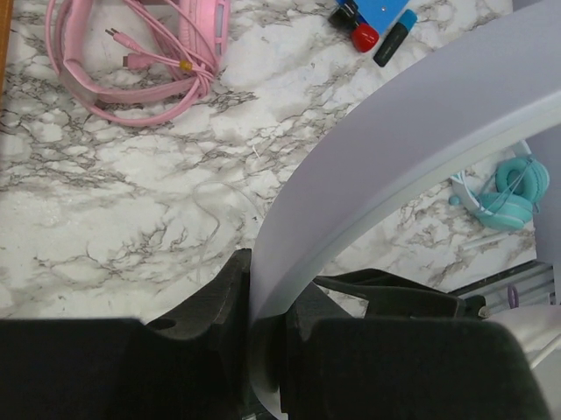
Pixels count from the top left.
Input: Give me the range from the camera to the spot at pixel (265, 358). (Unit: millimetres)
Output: 94 millimetres
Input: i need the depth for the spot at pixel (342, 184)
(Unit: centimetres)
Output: 6.7 centimetres
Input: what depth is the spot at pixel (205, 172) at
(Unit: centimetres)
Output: 45.9 centimetres
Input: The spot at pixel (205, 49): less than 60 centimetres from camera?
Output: Yes
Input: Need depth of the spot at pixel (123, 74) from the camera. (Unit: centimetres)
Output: 41.7 centimetres
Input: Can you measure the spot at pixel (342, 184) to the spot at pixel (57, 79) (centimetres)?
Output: 45.0 centimetres
